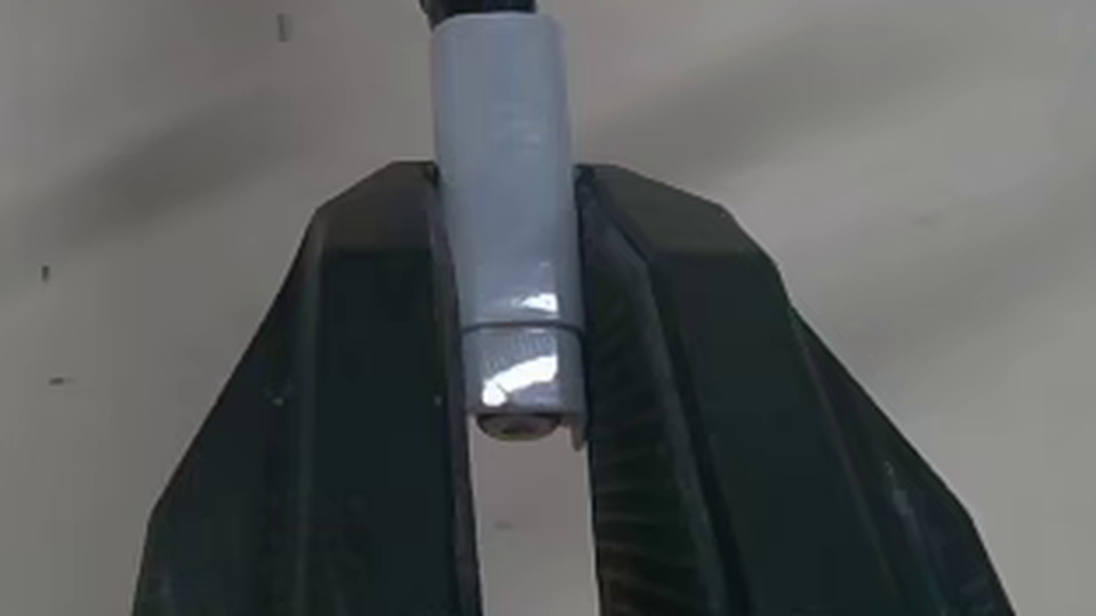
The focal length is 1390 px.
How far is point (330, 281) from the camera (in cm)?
8.0
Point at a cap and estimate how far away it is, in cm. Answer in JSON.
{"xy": [502, 204], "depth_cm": 9.2}
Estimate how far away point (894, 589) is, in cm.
6.1
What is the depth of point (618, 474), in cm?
7.7
